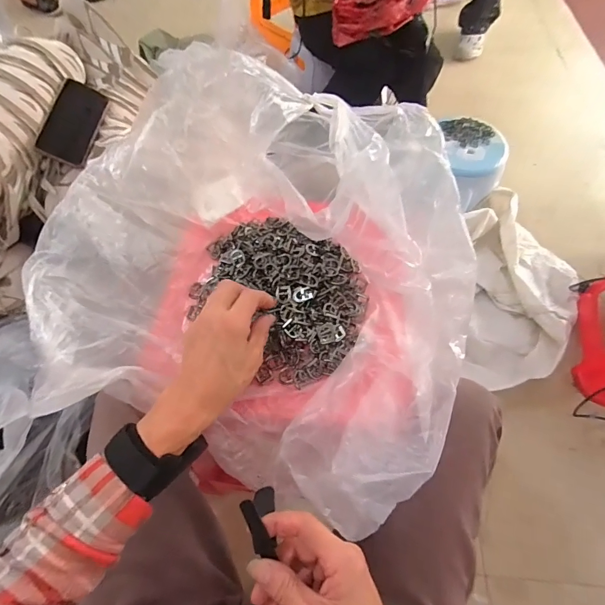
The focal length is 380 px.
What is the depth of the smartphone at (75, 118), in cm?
69.5
